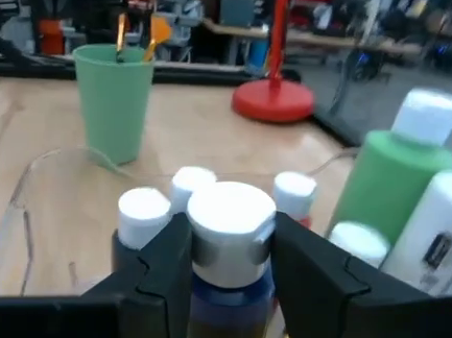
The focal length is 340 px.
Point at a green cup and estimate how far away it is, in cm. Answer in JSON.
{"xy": [114, 83], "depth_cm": 34.1}
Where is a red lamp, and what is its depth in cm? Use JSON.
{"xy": [274, 100], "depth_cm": 58.6}
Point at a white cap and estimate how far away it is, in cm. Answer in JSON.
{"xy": [431, 109], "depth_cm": 17.1}
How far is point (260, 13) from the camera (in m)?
2.375
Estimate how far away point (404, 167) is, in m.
0.173
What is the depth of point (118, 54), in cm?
39.2
